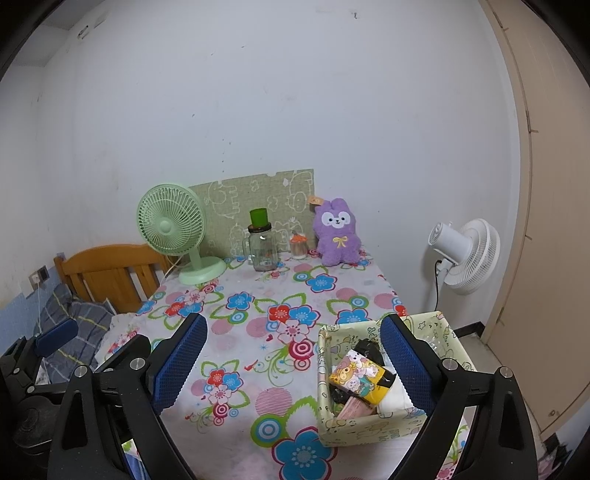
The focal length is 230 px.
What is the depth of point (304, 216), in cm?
78.5
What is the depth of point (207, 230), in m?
0.800
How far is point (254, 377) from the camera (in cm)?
34.6
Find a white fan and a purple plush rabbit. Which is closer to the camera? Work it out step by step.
White fan: pixel (470, 250), depth ~ 61.2 cm
Purple plush rabbit: pixel (335, 222), depth ~ 69.1 cm
Compare the depths: 61.2 < 69.1
Answer: white fan
